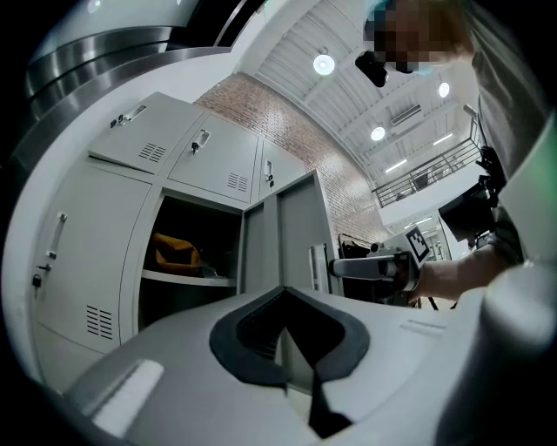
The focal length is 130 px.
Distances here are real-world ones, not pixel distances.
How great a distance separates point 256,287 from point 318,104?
484.2 cm

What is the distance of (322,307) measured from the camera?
0.070m

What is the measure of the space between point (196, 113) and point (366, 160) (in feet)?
19.676

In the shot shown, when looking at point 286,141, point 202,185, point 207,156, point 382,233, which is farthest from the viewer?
point 382,233

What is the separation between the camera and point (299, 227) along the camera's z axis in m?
0.258

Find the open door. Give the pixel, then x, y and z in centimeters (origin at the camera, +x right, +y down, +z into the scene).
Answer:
[293,228], at (2.8, 1.5, 26.7)

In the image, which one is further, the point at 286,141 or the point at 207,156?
the point at 286,141

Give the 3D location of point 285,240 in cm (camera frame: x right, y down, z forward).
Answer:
(1.1, 4.0, 27.2)

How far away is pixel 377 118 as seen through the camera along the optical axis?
3.162 metres

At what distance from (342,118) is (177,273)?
17.450 feet

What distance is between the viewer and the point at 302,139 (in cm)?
204.2

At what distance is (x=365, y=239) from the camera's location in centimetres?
218.4

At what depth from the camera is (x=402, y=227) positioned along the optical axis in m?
3.689

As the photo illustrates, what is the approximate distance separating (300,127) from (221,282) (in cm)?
287.9

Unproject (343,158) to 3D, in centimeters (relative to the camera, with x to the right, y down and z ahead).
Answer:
(178.7, -176.4, 328.6)

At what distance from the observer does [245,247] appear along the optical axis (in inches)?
14.37

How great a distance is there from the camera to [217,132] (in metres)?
0.455

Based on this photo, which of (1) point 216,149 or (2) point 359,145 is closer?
(1) point 216,149
